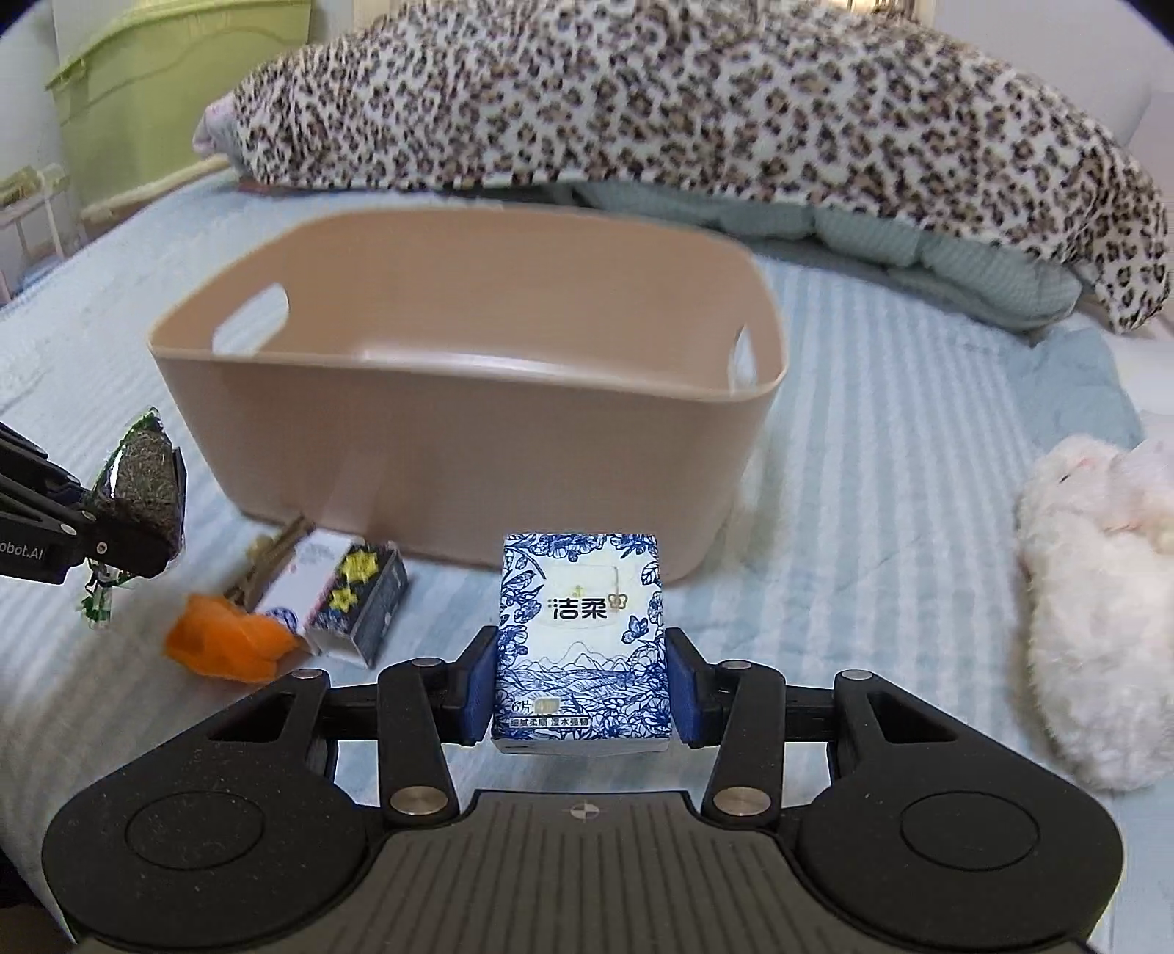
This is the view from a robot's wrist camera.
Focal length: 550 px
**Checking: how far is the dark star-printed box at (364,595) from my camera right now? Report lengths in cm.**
21.3 cm

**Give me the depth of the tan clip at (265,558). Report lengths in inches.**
9.2 in

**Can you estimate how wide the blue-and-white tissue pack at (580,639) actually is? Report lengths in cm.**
3.9 cm

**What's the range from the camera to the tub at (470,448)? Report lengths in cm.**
19.2 cm

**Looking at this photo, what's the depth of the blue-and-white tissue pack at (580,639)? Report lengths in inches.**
5.0 in

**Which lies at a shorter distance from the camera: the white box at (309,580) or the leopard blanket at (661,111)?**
the white box

